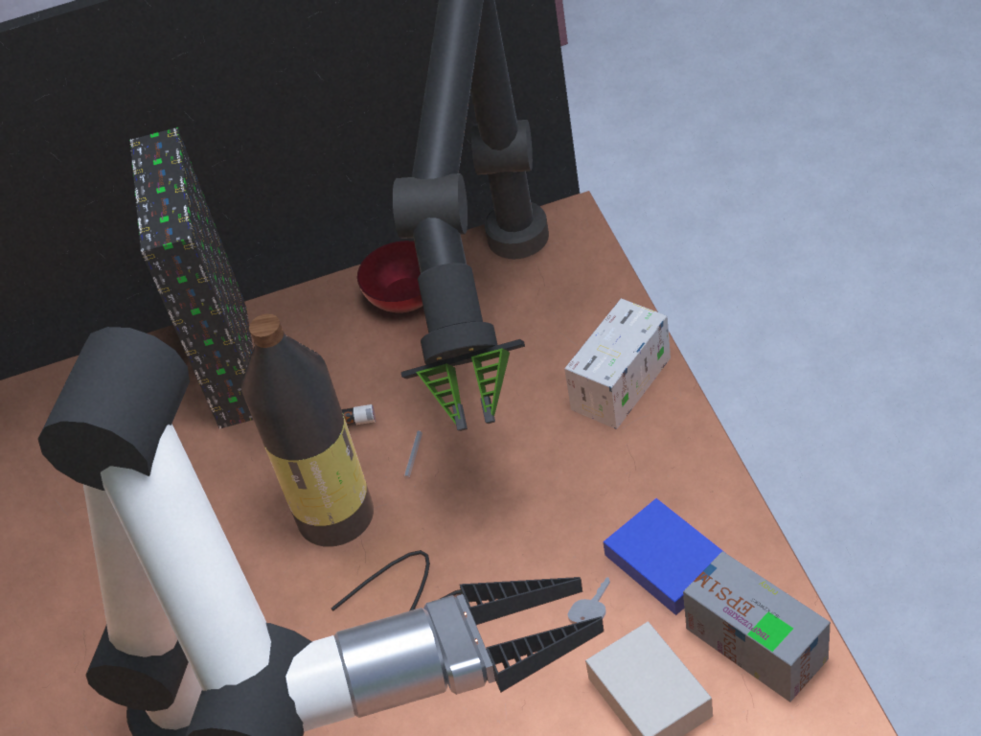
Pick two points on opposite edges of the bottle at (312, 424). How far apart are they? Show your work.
Physical size ≈ 8.5 cm
Opposite edges: (264, 444), (342, 413)
Size in pixels = √((342 - 264)² + (444 - 413)²) = 84 px
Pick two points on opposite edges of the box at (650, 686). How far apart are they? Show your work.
Physical size ≈ 8.1 cm
Opposite edges: (616, 713), (682, 662)
Size in pixels = √((682 - 616)² + (713 - 662)²) = 83 px
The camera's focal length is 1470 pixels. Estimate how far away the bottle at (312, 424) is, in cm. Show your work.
Distance from the camera = focal length · physical size / size in pixels = 1470 · 8.5 / 84 = 148.8 cm
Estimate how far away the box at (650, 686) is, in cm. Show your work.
Distance from the camera = focal length · physical size / size in pixels = 1470 · 8.1 / 83 = 143.5 cm
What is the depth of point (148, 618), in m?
1.300
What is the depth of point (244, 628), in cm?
111.2
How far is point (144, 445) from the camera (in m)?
1.070
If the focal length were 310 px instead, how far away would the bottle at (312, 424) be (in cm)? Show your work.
Distance from the camera = focal length · physical size / size in pixels = 310 · 8.5 / 84 = 31.4 cm
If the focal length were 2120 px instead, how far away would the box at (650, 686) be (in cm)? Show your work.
Distance from the camera = focal length · physical size / size in pixels = 2120 · 8.1 / 83 = 206.9 cm
